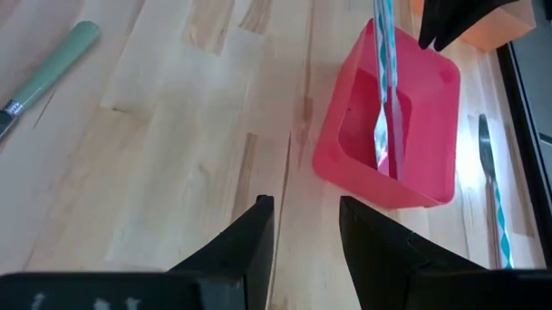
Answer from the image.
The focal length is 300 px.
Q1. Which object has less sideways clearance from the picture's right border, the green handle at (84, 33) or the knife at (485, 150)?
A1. The knife

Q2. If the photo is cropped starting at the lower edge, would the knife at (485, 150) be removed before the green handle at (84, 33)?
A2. Yes

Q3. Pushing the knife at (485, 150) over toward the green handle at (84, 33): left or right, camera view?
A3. Left

